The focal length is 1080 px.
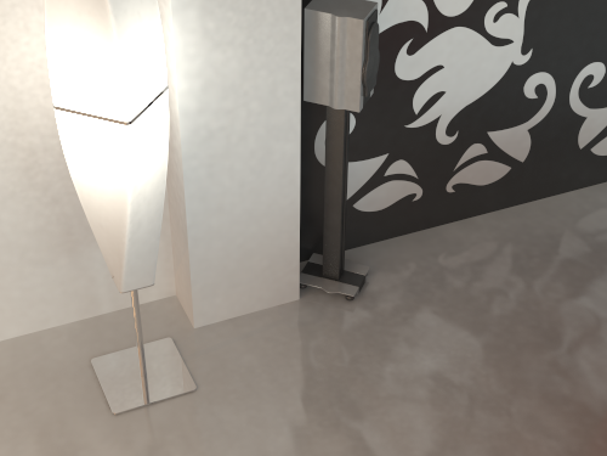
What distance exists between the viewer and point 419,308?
392cm

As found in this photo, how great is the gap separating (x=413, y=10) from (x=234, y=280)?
1.12 meters

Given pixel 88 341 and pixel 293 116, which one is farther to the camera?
pixel 88 341

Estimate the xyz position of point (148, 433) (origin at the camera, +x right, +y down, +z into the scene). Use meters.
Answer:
(-0.48, 0.64, 3.43)

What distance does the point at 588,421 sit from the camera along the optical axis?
11.3 ft

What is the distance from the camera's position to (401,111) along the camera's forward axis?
3920 mm

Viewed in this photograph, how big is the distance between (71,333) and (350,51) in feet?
4.54

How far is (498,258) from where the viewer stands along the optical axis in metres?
4.16

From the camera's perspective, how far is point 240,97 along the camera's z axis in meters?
3.37

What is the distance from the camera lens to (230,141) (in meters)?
3.44

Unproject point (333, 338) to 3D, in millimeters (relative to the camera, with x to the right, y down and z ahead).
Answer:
(106, 388, 3784)

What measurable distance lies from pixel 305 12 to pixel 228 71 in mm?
306

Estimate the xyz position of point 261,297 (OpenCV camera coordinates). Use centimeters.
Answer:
(-15, 25, 387)

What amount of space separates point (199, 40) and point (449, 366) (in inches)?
54.3

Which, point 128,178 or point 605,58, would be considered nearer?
point 128,178

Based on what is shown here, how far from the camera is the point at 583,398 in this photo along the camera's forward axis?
3.54 m

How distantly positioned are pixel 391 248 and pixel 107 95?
1.64 metres

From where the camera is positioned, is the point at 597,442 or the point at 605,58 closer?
the point at 597,442

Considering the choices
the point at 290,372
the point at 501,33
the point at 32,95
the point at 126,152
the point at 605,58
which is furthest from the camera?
the point at 605,58

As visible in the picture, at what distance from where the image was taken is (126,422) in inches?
136

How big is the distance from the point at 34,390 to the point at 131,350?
0.34 m

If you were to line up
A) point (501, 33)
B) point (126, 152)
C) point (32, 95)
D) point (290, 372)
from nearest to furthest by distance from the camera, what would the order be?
point (126, 152), point (32, 95), point (290, 372), point (501, 33)

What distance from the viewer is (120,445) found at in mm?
3386
